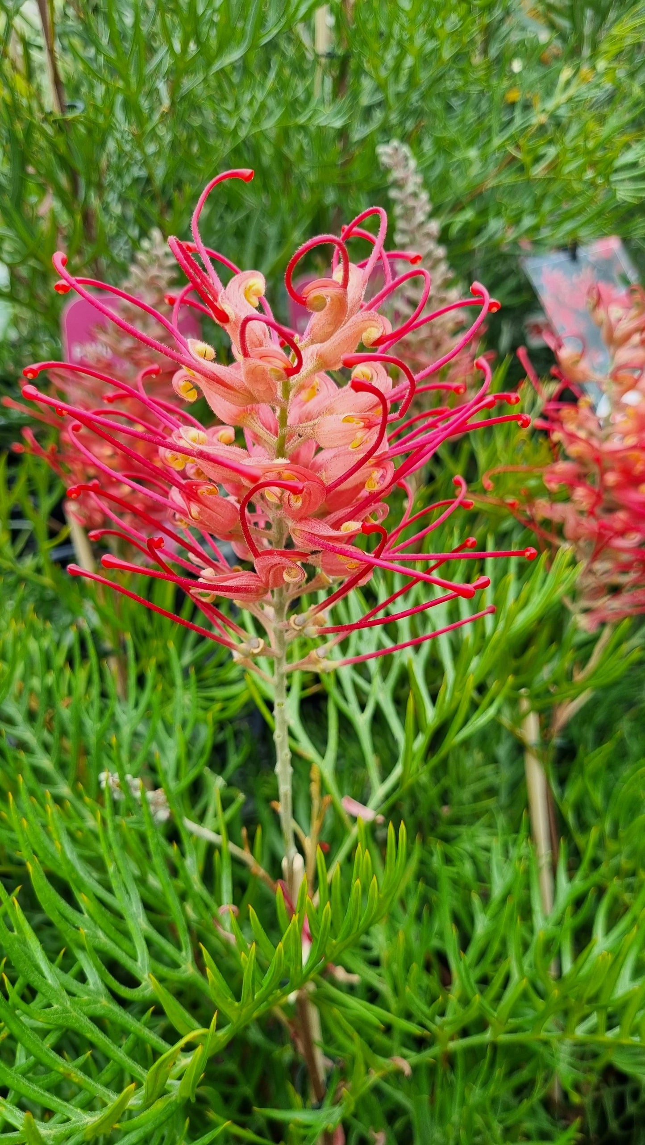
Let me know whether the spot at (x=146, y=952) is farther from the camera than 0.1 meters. yes
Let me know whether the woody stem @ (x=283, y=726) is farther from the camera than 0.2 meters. yes
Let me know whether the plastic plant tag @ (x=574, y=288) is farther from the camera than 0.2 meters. yes
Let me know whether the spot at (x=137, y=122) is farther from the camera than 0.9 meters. no
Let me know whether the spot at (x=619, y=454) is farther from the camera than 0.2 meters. yes
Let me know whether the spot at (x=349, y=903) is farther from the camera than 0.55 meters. no
